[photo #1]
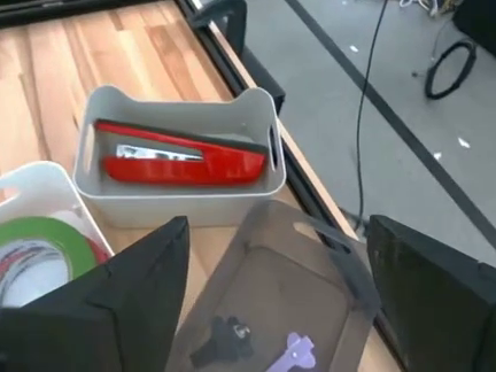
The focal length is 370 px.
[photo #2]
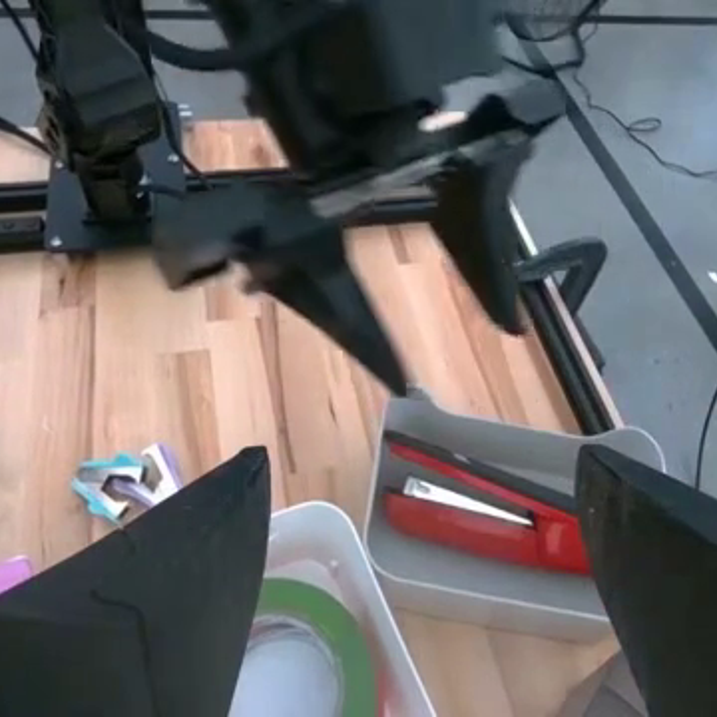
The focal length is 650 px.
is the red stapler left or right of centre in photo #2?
Right.
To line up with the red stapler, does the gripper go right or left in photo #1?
Left.
